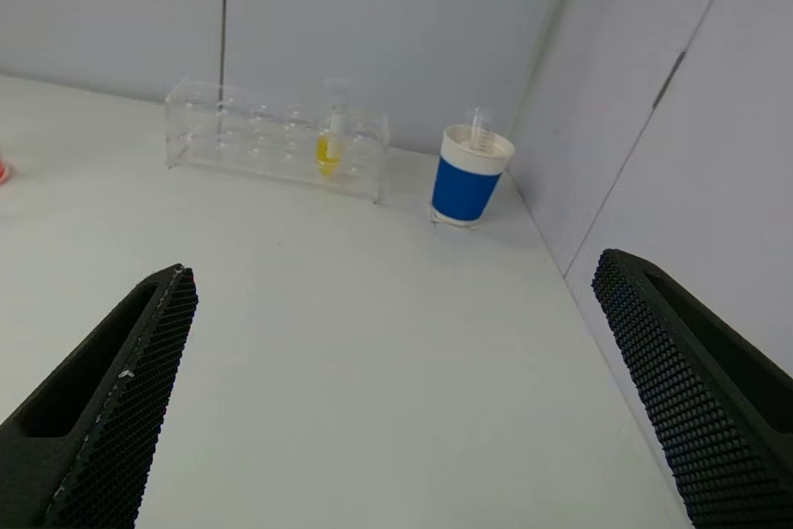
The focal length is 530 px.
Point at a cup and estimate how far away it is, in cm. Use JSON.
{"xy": [470, 168], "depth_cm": 54.3}
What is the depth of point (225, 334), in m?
0.393
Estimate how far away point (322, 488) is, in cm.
31.0
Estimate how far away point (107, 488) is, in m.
0.080
